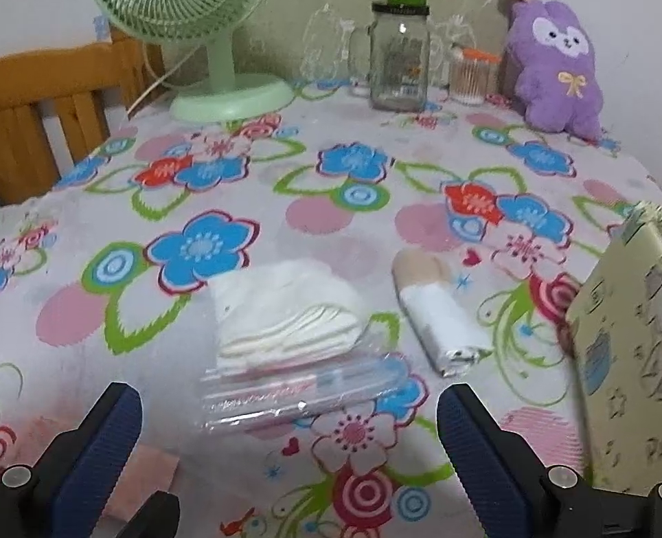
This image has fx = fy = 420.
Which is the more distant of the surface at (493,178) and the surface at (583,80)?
That would be the surface at (583,80).

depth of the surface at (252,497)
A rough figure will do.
Maybe 0.17 metres.

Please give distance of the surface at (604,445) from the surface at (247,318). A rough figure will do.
Approximately 0.18 metres.

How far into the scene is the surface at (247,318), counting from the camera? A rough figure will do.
It's about 0.20 metres away.

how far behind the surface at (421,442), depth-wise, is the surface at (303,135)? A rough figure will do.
Around 0.26 metres, I think.

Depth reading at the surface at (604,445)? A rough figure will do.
It's roughly 0.15 metres from the lens.

